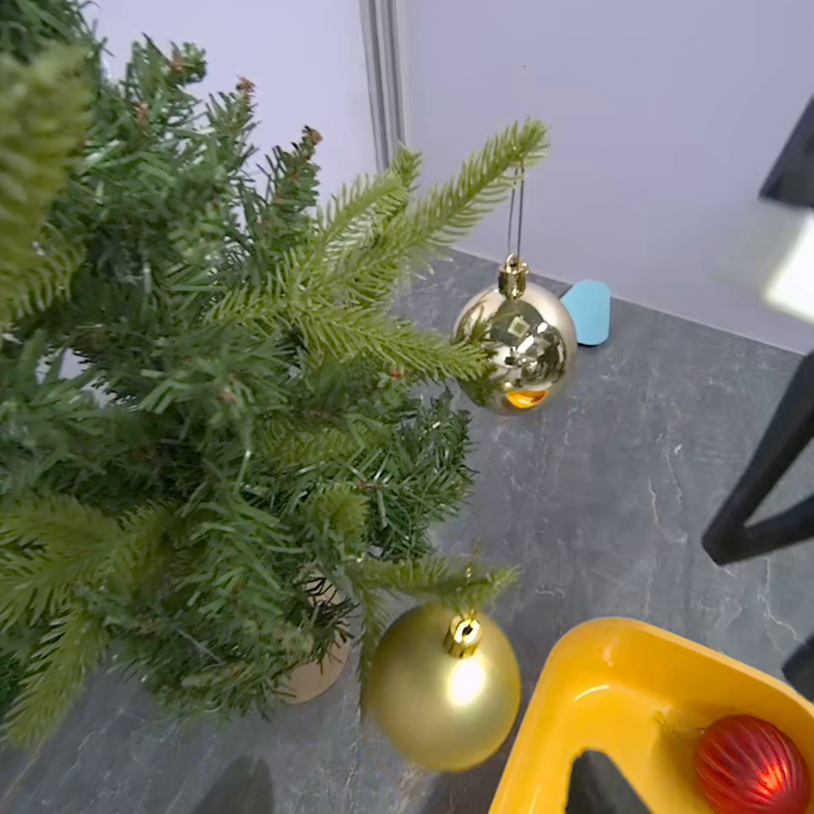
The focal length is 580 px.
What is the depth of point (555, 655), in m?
0.349
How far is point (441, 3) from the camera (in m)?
0.651
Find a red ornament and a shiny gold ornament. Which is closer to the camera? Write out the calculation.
Red ornament: at (751, 766), depth ~ 32.0 cm
Shiny gold ornament: at (516, 319), depth ~ 25.3 cm
Compare the depths: 25.3 < 32.0
Closer to the camera: shiny gold ornament
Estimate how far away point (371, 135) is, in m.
0.771
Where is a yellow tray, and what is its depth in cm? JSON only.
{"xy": [631, 688], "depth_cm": 39.1}
